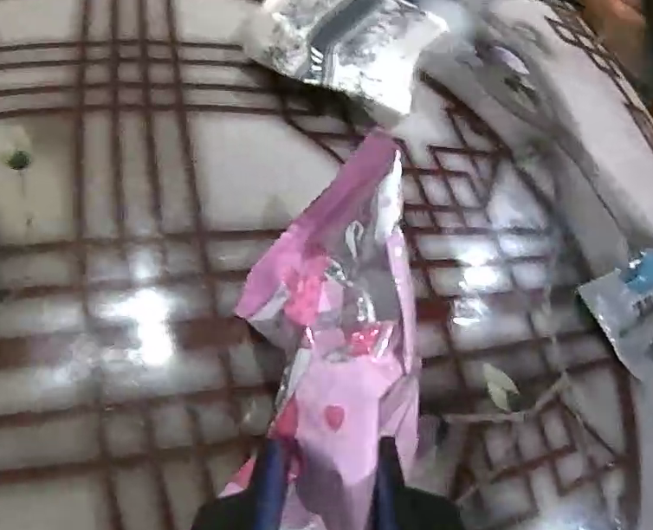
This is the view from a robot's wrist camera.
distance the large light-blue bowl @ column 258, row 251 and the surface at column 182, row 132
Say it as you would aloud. can't see any large light-blue bowl
The worktop @ column 60, row 313 is how far from the camera? Say it as you would aloud. fifteen centimetres
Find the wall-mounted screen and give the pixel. not visible
Estimate the camera's range to the silver foil wrapper @ column 337, row 32. Say it as you would aloud. twenty-three centimetres
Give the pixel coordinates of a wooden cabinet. not in the image
